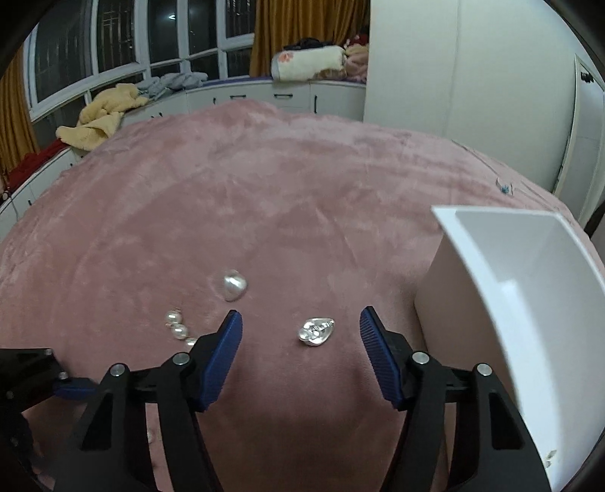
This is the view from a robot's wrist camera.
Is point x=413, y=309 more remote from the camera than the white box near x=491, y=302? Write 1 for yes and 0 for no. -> 1
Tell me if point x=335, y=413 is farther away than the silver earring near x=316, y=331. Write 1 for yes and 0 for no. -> 0
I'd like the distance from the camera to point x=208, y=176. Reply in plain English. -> Point x=208, y=176 sits about 27.9 cm away.
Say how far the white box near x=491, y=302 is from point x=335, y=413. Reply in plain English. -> Roughly 11.2 cm in a straight line.
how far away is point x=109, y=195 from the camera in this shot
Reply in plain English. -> Estimated at 22.4 cm.
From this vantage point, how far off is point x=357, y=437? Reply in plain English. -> Maybe 10.8 cm.
